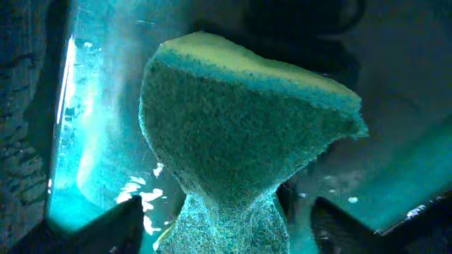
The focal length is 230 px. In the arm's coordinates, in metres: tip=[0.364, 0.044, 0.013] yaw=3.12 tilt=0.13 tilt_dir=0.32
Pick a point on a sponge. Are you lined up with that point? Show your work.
Sponge: at (240, 141)
Where the gripper would land: (225, 208)
Error right in the image ≈ 0.006 m
Error up in the image ≈ 0.042 m
Image right, in the arm's axes = (cos(yaw), sin(yaw)) = (cos(3.12), sin(3.12)) = (-1.000, 0.022)
Image up, in the arm's axes = (-sin(yaw), cos(yaw)) = (-0.022, -1.000)
Move = error right · image right + error up · image up = 0.006 · (-1.000, 0.022) + 0.042 · (-0.022, -1.000) = (-0.007, -0.042) m
New position = tip + move = (0.364, 0.044) + (-0.007, -0.042) = (0.357, 0.002) m
Length of the move = √((-0.007)² + (-0.042)²) = 0.043 m
Lined up (within 0.02 m)? 0.043 ≥ 0.02, so no
